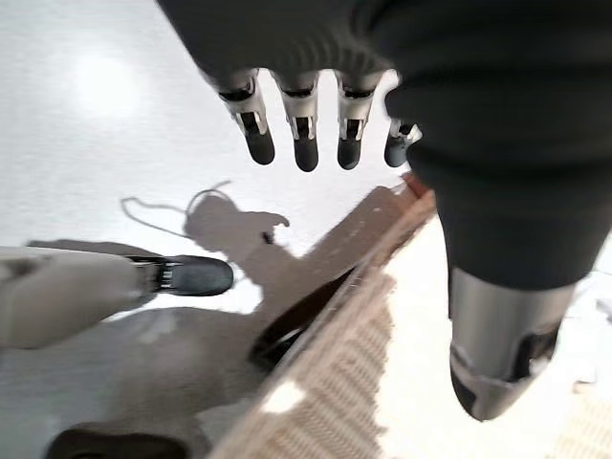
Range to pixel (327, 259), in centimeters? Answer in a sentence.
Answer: Pixel (327, 259) appears at a camera distance of 58.4 centimeters.
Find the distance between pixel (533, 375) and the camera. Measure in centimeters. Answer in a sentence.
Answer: The range from the camera to pixel (533, 375) is 7.2 centimeters.
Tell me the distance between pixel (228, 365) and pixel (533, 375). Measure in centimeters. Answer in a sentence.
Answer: A straight line from pixel (228, 365) to pixel (533, 375) would be 51.1 centimeters long.
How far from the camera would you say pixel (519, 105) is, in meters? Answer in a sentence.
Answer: The camera is separated from pixel (519, 105) by 0.047 meters.
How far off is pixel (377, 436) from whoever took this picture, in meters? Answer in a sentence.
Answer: The distance from the camera to pixel (377, 436) is 0.247 meters.
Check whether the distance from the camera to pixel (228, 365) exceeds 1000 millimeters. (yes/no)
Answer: No.
